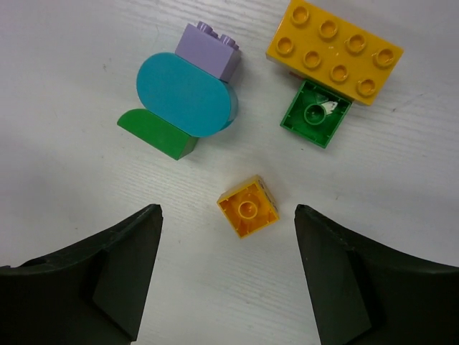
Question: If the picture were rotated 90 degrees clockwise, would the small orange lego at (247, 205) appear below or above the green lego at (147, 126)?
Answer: Below.

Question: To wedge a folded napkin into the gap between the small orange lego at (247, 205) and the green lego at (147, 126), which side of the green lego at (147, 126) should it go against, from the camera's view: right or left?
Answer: Right.

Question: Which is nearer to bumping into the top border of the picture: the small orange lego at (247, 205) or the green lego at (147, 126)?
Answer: The green lego.

